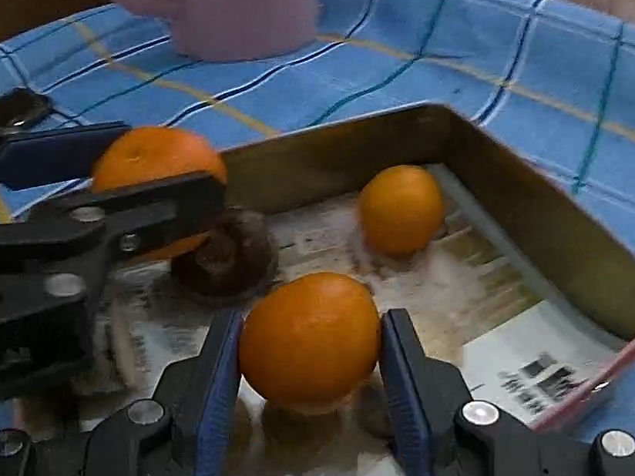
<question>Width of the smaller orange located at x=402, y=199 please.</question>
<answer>35 mm</answer>
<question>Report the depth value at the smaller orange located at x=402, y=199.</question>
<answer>Depth: 188 mm.</answer>
